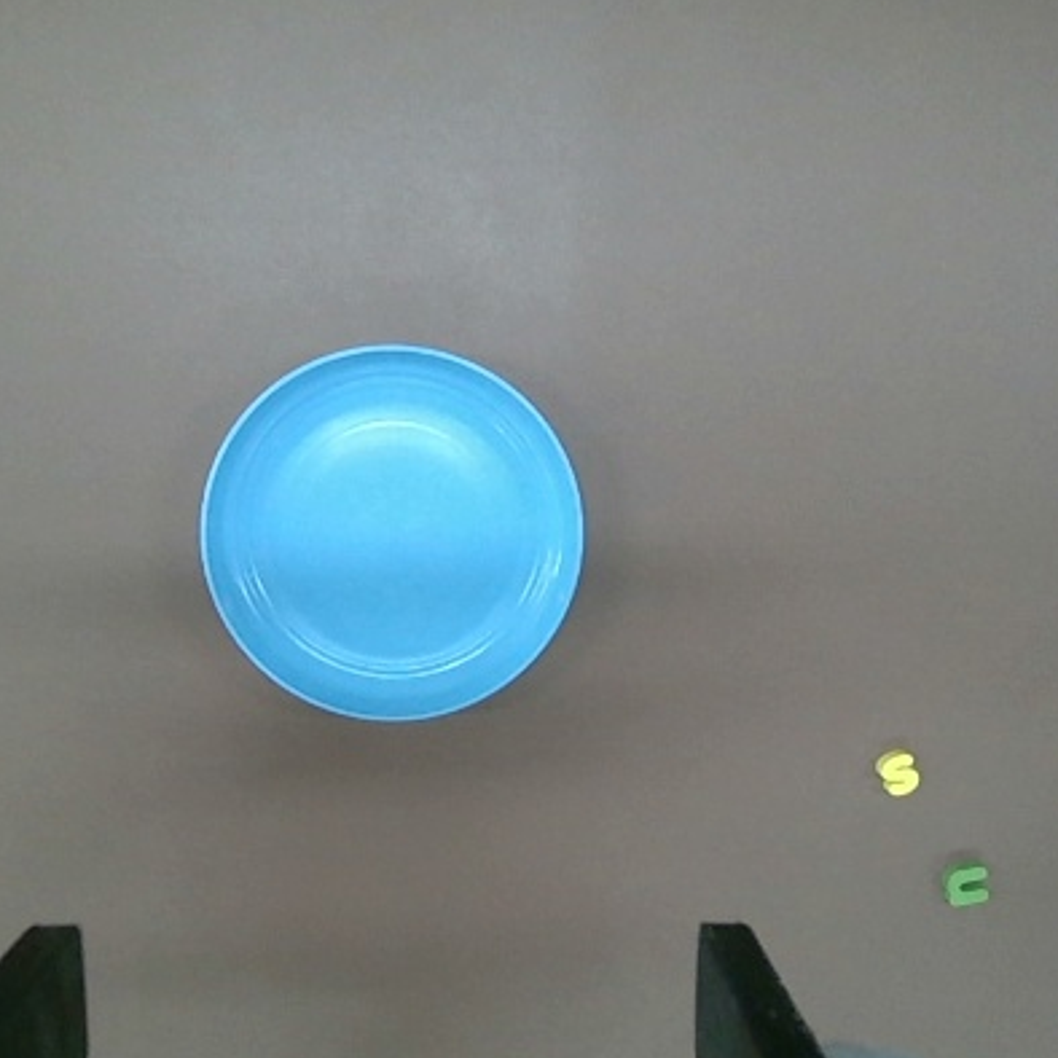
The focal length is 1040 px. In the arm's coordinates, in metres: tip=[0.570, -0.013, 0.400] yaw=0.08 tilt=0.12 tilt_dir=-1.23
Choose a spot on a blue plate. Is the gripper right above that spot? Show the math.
Blue plate: at (396, 533)
Where the gripper would land: (415, 515)
Error right in the picture ≈ -0.011 m
Error up in the picture ≈ -0.009 m
Picture right, in the arm's axes = (cos(yaw), sin(yaw)) = (cos(0.08), sin(0.08)) = (0.997, 0.080)
Picture up, in the arm's axes = (-sin(yaw), cos(yaw)) = (-0.080, 0.997)
Move = error right × picture right + error up × picture up = -0.011 × (0.997, 0.080) + (-0.009) × (-0.080, 0.997) = (-0.010, -0.010) m
Target = tip + move = (0.570, -0.013) + (-0.010, -0.010) = (0.560, -0.023) m
Length of the move = √((-0.010)² + (-0.010)²) = 0.014 m
Lined up (within 0.02 m)? 0.014 < 0.02, so yes
